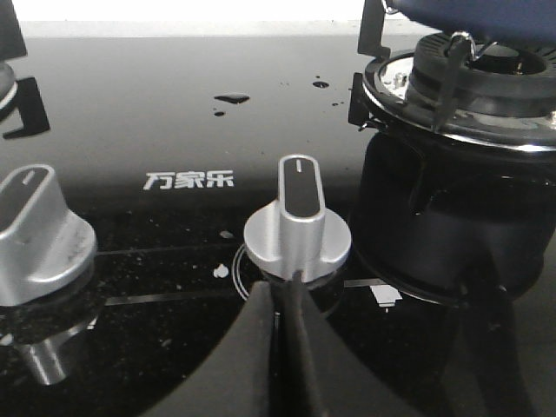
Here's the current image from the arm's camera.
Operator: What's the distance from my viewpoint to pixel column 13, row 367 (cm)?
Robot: Approximately 14.3 centimetres.
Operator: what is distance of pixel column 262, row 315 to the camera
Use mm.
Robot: I'd say 92 millimetres.
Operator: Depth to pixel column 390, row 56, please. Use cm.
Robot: It's 38.4 centimetres away.
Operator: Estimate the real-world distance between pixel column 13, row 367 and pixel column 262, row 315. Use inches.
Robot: It comes to 4.1 inches.
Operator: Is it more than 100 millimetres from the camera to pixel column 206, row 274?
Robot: Yep.
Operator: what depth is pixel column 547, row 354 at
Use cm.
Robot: 15.1 centimetres from the camera.
